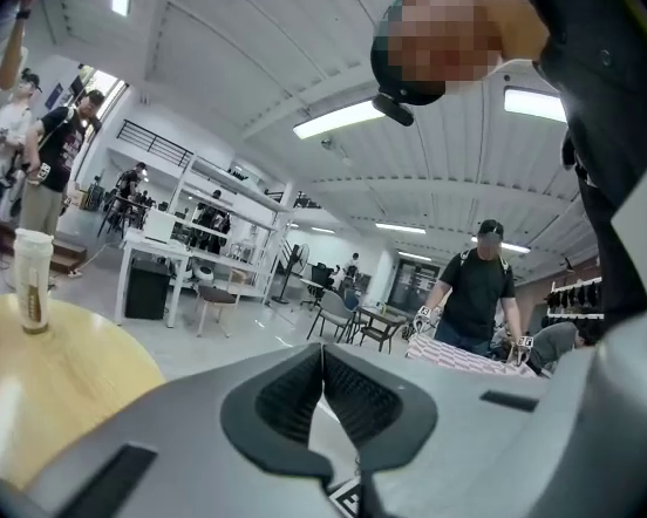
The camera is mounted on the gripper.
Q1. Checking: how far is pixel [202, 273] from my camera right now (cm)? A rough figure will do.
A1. 235 cm.

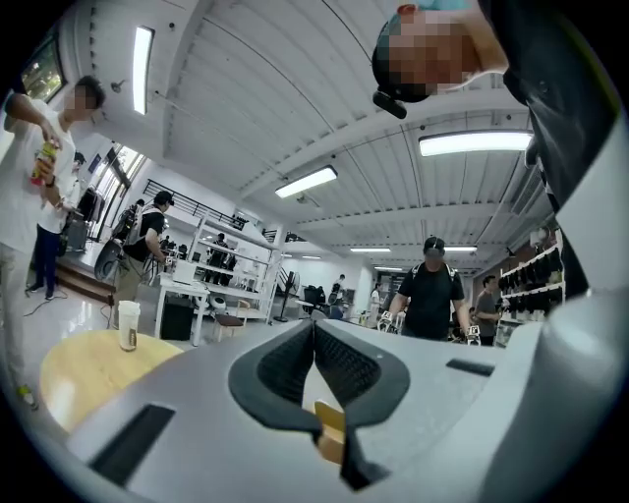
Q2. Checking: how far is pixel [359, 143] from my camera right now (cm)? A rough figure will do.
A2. 160 cm.

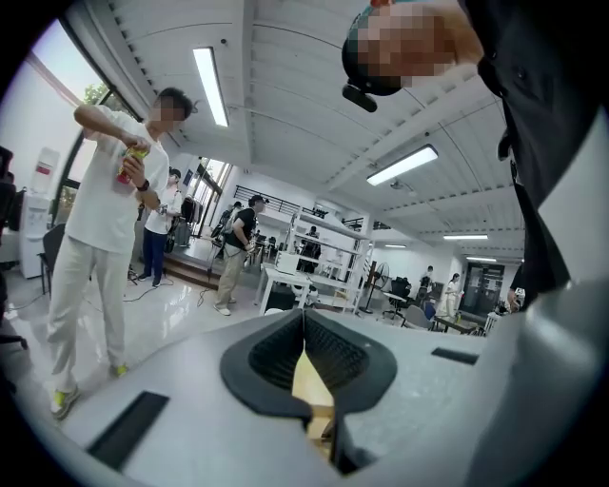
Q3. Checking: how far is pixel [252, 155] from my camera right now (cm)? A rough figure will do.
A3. 275 cm.

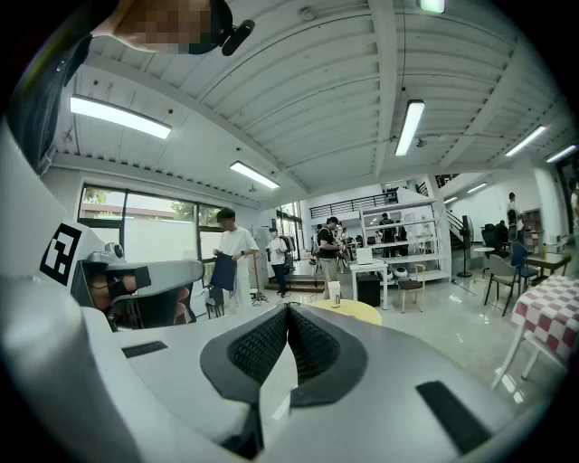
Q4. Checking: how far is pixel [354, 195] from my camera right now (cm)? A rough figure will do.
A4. 650 cm.

